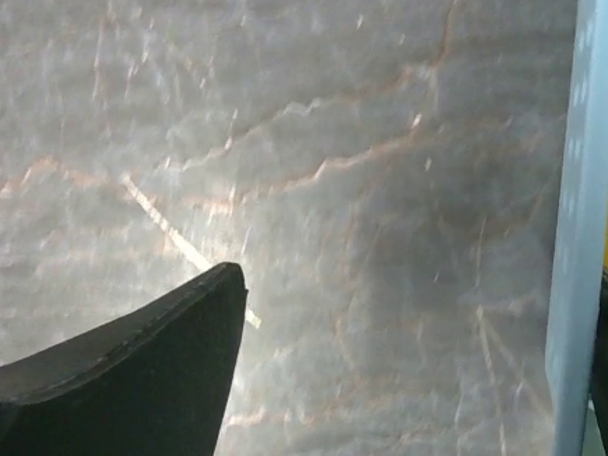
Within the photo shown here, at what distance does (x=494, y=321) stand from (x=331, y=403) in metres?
0.062

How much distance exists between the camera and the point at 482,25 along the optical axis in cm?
18.3

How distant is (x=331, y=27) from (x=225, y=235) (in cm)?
7.8

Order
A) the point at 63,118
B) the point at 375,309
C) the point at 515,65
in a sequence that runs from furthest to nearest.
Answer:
1. the point at 63,118
2. the point at 375,309
3. the point at 515,65

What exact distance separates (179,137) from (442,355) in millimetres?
115

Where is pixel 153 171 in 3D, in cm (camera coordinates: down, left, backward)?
(-1.9, 5.0, -21.7)

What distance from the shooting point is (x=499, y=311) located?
7.52 inches

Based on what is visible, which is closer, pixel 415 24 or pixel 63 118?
pixel 415 24

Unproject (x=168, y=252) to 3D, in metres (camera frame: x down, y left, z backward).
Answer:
(0.008, 0.045, -0.218)

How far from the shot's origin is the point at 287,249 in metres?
0.207

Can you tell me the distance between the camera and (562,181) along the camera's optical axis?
18.4 cm

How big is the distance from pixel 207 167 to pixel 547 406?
0.138m

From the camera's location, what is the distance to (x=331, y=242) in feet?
0.666

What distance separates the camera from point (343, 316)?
0.205m

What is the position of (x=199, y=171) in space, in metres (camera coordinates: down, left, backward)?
(-0.019, 0.034, -0.213)

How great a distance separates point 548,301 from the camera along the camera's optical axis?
0.186 meters

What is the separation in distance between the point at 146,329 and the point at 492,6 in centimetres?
14.3

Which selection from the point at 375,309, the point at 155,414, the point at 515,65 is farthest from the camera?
the point at 375,309

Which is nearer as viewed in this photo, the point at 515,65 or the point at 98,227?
the point at 515,65

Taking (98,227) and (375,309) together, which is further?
(98,227)

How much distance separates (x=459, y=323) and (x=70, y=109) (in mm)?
151

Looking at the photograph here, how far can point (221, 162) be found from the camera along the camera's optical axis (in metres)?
0.210

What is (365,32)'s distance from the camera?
0.633 ft
